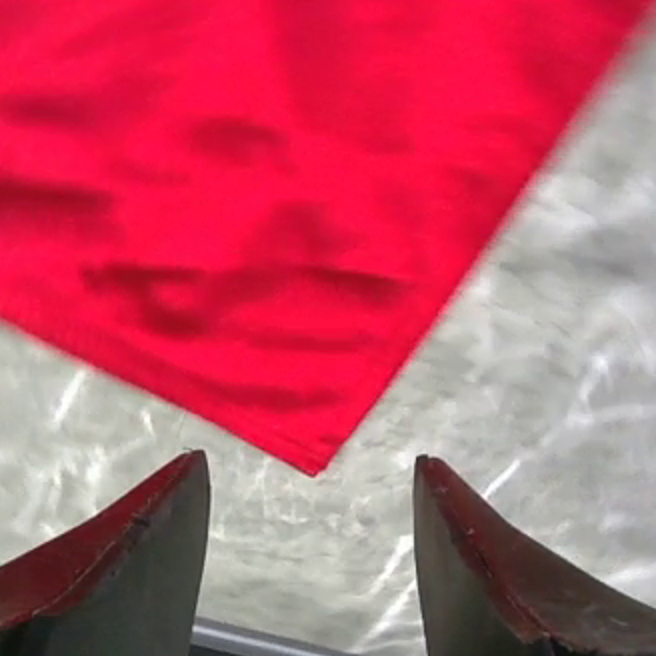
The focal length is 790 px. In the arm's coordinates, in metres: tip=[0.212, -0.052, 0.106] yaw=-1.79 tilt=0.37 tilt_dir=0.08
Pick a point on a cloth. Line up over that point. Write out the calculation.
Cloth: at (211, 143)
Where the gripper would land: (357, 279)
Error right in the image ≈ -0.040 m
Error up in the image ≈ 0.039 m
Image right, in the arm's axes = (cos(yaw), sin(yaw)) = (cos(-1.79), sin(-1.79)) = (-0.217, -0.976)
Image up, in the arm's axes = (-sin(yaw), cos(yaw)) = (0.976, -0.217)
Move = error right × image right + error up × image up = -0.040 × (-0.217, -0.976) + 0.039 × (0.976, -0.217) = (0.047, 0.031) m
Target = tip + move = (0.212, -0.052) + (0.047, 0.031) = (0.259, -0.021) m
Distance to move = √(0.047² + 0.031²) = 0.056 m
Lined up before the move (within 0.02 m)? 0.056 ≥ 0.02, so no
